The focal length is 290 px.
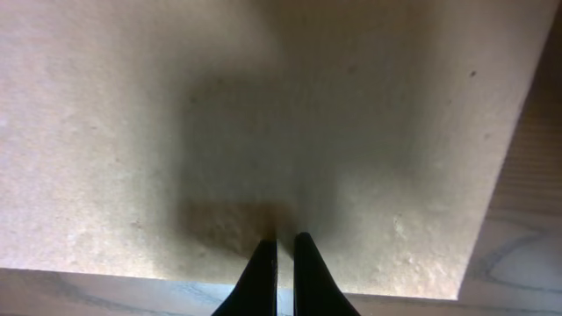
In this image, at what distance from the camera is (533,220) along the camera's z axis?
0.131 m

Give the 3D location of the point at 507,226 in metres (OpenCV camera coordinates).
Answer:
(0.108, 0.033, 0.133)

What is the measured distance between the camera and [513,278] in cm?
14.5

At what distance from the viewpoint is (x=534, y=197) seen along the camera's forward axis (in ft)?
0.415

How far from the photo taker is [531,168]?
0.122m

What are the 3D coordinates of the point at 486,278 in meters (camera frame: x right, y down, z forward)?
(0.106, 0.062, 0.143)

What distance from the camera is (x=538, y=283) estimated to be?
14.5 centimetres

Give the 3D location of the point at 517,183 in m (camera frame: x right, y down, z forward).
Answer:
(0.105, 0.012, 0.124)

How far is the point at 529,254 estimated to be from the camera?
0.456 ft

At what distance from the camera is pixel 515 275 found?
0.144 metres

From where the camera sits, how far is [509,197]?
126mm

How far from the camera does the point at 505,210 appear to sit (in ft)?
0.422
